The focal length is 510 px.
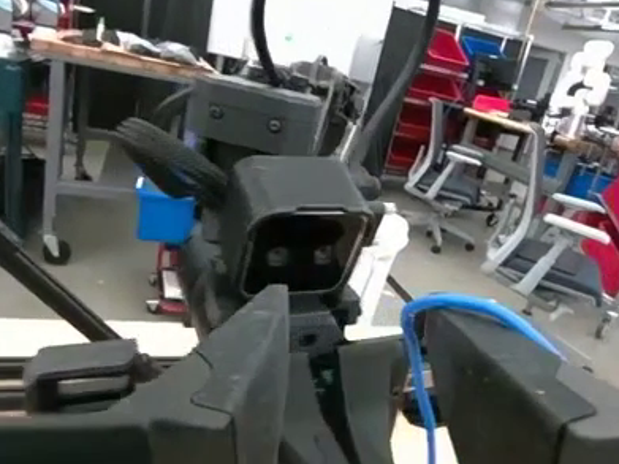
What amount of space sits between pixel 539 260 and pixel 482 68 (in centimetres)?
284.3

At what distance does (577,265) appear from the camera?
230.0cm

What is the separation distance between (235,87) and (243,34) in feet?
15.159

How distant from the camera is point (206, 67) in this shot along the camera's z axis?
223.2 centimetres

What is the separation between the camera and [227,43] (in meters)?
4.471

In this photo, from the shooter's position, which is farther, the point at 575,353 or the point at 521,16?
the point at 521,16

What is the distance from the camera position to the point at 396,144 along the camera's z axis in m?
4.736

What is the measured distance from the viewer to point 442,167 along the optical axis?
12.354ft

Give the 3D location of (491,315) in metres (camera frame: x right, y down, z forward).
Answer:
(0.032, 0.015, 0.090)

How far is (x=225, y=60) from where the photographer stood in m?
4.533

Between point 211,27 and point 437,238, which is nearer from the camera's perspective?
point 437,238

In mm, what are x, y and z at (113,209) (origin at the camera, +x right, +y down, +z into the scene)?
(-1155, -132, 3014)

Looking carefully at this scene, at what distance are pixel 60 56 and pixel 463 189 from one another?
8.956ft

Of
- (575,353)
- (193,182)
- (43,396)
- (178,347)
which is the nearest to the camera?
(43,396)

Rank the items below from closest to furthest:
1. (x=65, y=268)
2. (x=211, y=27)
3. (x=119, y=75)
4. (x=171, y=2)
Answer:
(x=65, y=268) → (x=119, y=75) → (x=171, y=2) → (x=211, y=27)

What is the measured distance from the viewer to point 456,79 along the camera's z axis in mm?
4588

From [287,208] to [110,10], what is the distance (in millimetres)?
4186

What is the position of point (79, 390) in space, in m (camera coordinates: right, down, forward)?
(-0.071, 0.049, 0.159)

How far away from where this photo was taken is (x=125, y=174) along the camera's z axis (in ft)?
9.407

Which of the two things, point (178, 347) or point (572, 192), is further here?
point (572, 192)

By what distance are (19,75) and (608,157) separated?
10.588 ft

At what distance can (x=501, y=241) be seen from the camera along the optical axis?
7.547ft

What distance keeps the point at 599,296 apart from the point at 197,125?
232.2cm
